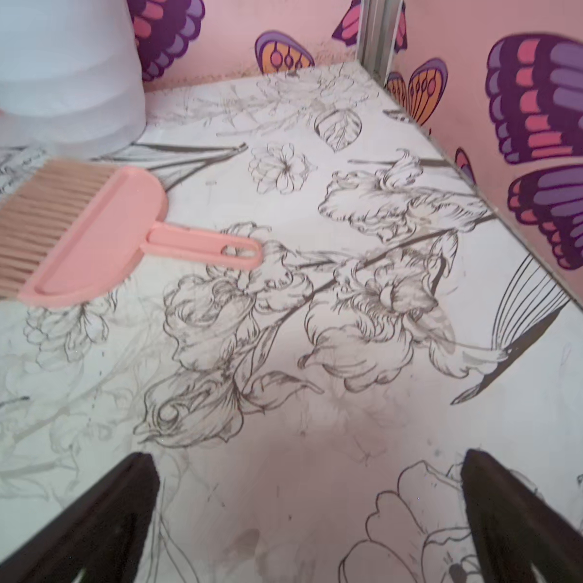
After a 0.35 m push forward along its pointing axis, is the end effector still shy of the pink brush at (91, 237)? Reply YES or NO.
NO

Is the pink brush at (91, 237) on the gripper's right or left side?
left

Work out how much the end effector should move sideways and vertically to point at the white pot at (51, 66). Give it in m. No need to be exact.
0.17 m to the left / 0.11 m up

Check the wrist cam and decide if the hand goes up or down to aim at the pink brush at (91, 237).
up

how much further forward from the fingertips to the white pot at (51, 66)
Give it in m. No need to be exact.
about 0.19 m

